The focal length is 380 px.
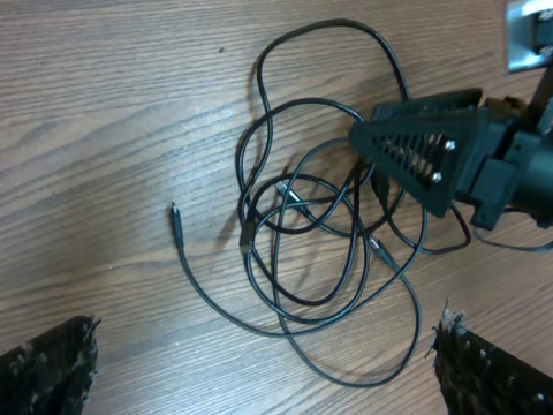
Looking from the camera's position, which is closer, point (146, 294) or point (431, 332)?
point (146, 294)

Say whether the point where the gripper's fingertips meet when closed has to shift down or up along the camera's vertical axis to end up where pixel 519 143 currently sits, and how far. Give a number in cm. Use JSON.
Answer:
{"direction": "up", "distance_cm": 6.8}

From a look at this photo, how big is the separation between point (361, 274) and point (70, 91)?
0.31m

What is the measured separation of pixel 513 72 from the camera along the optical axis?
8.53 inches

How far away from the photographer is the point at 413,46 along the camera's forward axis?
0.39m

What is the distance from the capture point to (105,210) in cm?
30.3

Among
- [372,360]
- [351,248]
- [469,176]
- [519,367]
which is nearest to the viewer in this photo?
[519,367]

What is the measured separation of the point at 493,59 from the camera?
0.42m

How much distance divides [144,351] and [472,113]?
11.93 inches

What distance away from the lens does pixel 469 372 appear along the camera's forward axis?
0.08 m

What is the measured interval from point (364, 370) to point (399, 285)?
95mm

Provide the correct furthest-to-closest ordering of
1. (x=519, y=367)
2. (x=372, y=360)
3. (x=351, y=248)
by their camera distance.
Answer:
(x=372, y=360) > (x=351, y=248) > (x=519, y=367)

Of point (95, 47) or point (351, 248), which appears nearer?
point (95, 47)

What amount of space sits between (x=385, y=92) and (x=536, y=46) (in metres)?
0.18

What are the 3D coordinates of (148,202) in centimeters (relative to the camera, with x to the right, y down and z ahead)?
(-10.8, -0.4, 31.3)

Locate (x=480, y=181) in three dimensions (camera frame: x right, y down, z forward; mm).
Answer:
(118, -15, 216)

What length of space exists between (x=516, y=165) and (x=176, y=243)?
25.3 cm

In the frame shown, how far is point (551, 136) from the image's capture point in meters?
0.22

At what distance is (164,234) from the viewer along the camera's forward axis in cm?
31.8

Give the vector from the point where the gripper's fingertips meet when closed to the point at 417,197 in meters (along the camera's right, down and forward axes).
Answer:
(0.093, -0.040, 0.148)

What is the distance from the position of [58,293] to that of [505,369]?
31.5 centimetres

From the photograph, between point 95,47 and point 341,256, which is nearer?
point 95,47

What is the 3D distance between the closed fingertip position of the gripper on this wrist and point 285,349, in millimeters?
282

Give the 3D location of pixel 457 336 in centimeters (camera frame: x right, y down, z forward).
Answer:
(4.2, 2.9, 8.6)

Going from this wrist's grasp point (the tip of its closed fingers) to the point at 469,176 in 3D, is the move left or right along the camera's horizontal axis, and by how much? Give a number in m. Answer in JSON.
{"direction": "right", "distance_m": 0.114}

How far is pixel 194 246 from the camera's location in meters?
0.33

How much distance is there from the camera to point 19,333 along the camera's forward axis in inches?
11.30
